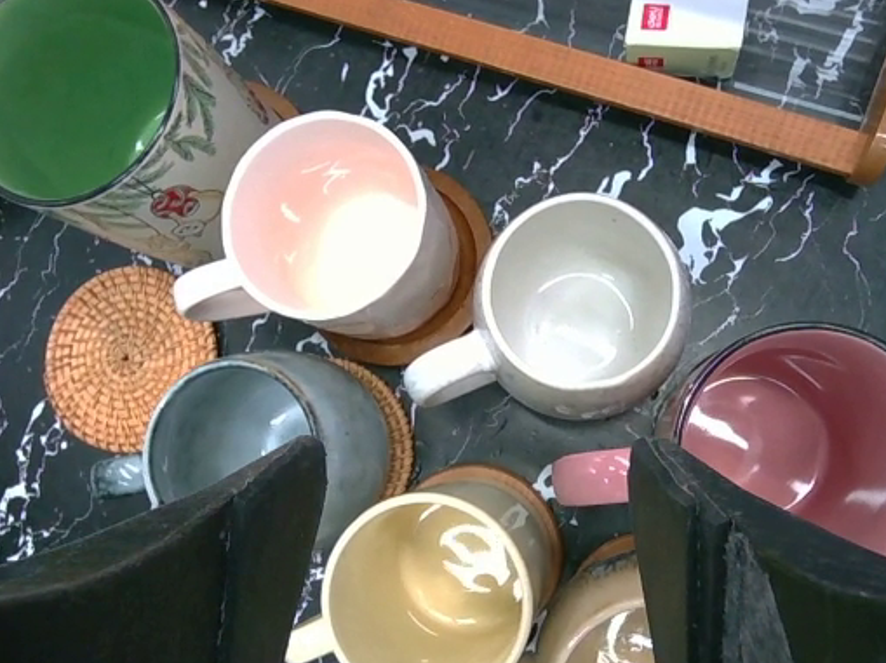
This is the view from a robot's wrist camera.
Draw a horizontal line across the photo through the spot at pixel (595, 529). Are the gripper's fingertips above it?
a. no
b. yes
b.

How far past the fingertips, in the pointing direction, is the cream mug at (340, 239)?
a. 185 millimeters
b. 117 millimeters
a.

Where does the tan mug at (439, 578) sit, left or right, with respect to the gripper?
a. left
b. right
a.

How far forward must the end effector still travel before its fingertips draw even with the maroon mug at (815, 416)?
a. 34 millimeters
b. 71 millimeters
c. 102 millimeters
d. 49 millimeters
c.

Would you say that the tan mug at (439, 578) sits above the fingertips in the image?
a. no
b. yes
a.

